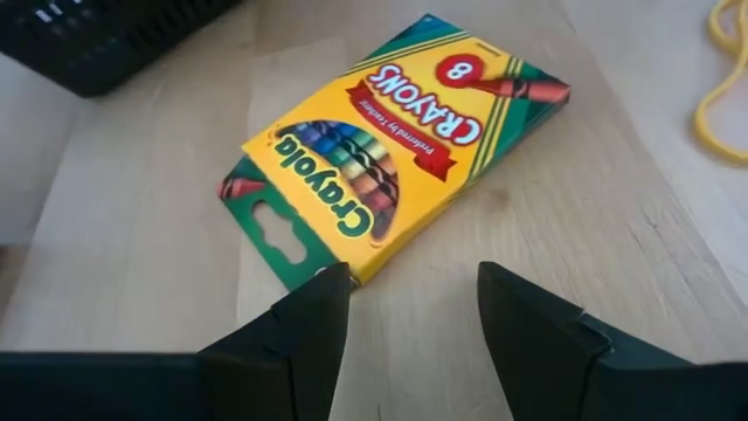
Give me a length estimate for the yellow-green crayon box. [centimeters]
11.4 cm.
Quick check: how far is the square basket @ column 87, row 41 from the yellow-green crayon box @ column 359, row 165 in centimeters?
16.5 cm.
How far off is the square basket from whoever took this picture in centimeters?
18.6 cm.
